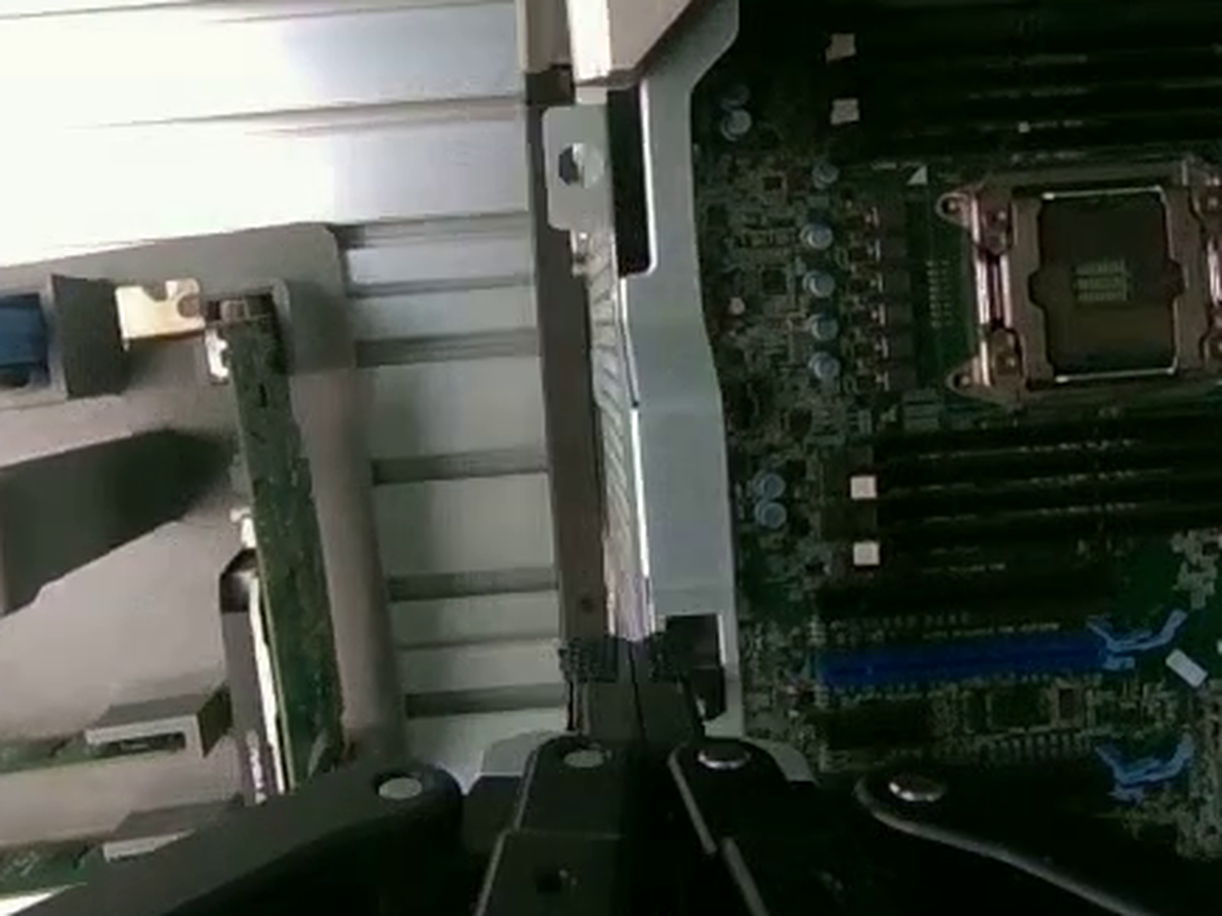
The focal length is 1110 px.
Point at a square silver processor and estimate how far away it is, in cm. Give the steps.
Position in the image: (1099, 259)
Edge pixels: (1088, 166), (1106, 384)
Span in the image = sqrt((1106 - 1088)**2 + (384 - 166)**2) = 219 px
True span ~ 7.1 cm
Distance = focal length * true span / span in the image = 1110 * 7.1 / 219 = 36.0 cm
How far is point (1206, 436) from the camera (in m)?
0.35
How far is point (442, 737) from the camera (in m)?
0.37
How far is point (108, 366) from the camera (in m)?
0.35
